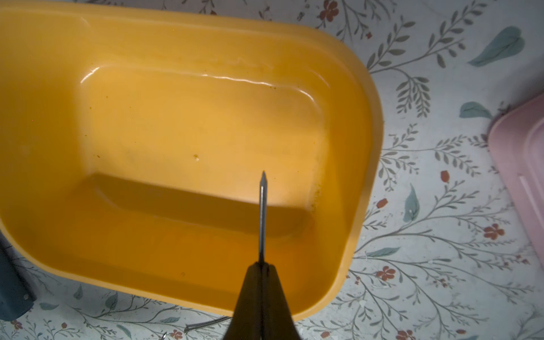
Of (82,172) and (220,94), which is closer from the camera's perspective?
(220,94)

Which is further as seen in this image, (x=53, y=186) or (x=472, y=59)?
(x=53, y=186)

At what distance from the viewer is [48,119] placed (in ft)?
0.478

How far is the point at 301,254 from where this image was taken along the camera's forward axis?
17.2cm

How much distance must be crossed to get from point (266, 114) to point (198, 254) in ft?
0.425

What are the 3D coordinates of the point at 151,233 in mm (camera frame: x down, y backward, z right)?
(61, -185, -109)

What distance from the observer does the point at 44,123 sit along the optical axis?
0.143 m

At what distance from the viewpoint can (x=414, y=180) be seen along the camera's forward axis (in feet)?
0.519

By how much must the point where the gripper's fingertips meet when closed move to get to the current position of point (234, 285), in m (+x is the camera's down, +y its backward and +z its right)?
(0.037, -0.054, -0.024)

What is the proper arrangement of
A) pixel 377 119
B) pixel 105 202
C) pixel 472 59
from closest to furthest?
pixel 377 119, pixel 472 59, pixel 105 202

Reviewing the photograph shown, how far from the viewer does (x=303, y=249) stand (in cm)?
17.3

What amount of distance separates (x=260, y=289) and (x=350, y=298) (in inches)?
6.62

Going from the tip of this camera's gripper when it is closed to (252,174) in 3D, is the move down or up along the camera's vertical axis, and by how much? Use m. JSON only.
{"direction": "up", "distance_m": 0.043}

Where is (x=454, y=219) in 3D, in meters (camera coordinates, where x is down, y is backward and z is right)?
(0.042, -0.162, 0.163)

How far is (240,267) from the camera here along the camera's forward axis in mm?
163

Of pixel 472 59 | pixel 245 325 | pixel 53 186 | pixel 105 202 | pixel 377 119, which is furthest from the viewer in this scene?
pixel 105 202

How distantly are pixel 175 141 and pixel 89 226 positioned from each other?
0.359ft

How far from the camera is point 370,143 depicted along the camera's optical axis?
0.317ft

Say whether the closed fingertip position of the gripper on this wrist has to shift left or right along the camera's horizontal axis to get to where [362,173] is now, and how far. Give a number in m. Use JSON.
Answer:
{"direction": "right", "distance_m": 0.052}

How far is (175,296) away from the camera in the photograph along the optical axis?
0.136 metres

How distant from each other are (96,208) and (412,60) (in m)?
0.298

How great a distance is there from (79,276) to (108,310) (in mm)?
149

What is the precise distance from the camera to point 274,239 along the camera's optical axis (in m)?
0.183

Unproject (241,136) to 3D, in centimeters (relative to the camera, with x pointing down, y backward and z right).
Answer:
(-2.4, -16.3, -1.9)

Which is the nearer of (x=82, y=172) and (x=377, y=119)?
(x=377, y=119)

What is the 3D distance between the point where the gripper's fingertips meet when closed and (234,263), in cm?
8.1

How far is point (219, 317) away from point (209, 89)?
0.765 ft
